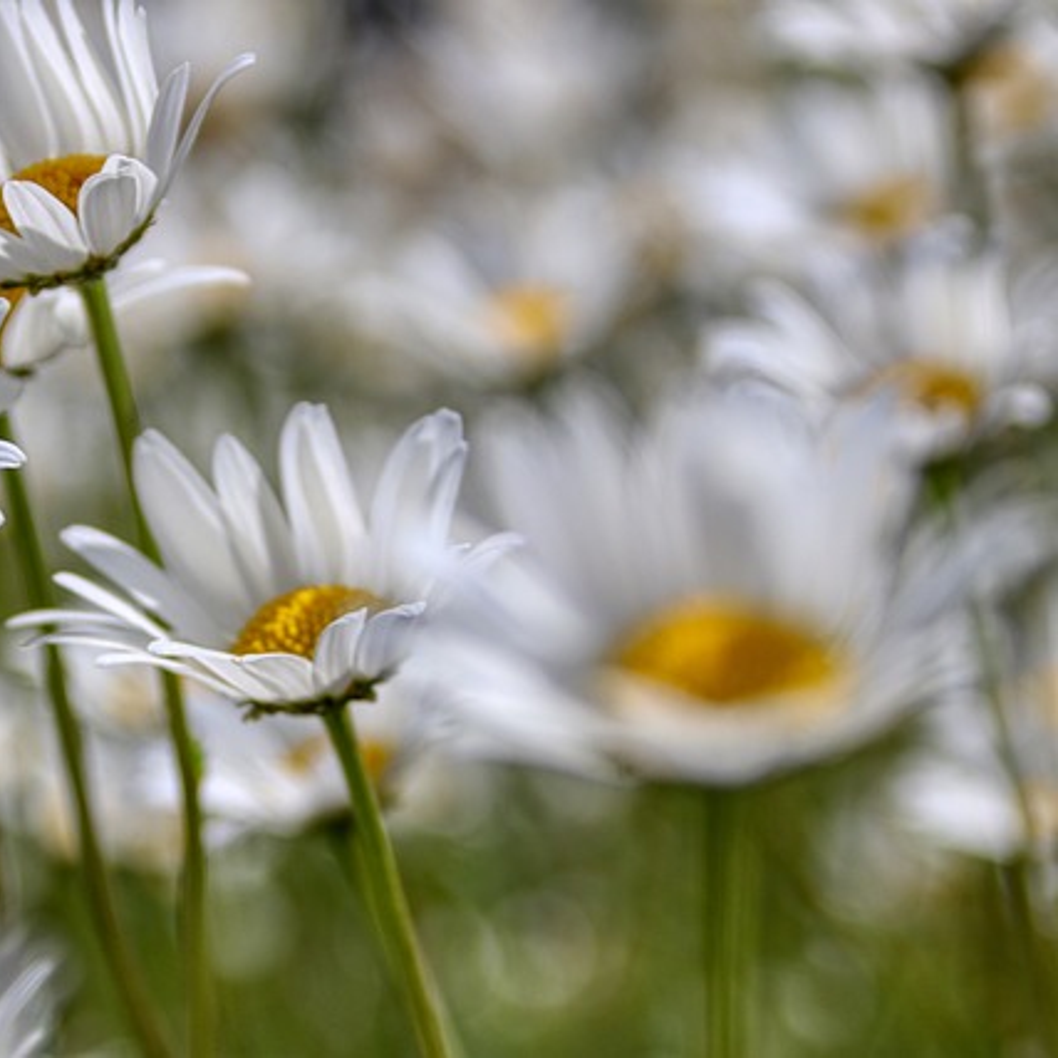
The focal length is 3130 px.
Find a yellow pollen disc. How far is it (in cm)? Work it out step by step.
Pixel: (727, 652)
Edges: (623, 642), (838, 662)
Span in the image = sqrt((838 - 623)^2 + (662 - 642)^2) = 216 px
Real span: about 1.9 cm
Distance = focal length * real span / span in the image = 3130 * 1.9 / 216 = 27.5 cm
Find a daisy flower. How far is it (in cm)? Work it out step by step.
Pixel: (697, 595)
Edges: (429, 625), (960, 571)
Span in the image = sqrt((960 - 429)^2 + (625 - 571)^2) = 534 px
Real span: about 4.7 cm
Distance = focal length * real span / span in the image = 3130 * 4.7 / 534 = 27.5 cm
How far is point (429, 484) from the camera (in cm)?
25.3
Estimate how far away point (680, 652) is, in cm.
27.8
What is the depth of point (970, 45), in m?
0.373
